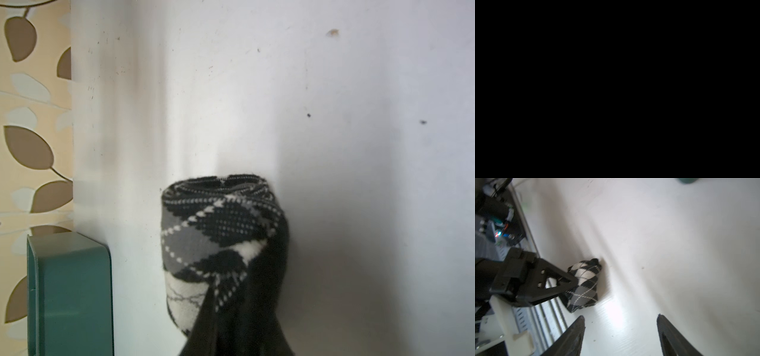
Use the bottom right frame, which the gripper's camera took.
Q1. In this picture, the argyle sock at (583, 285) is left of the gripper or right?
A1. Left

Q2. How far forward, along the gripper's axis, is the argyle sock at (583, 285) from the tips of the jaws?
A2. 8.9 centimetres

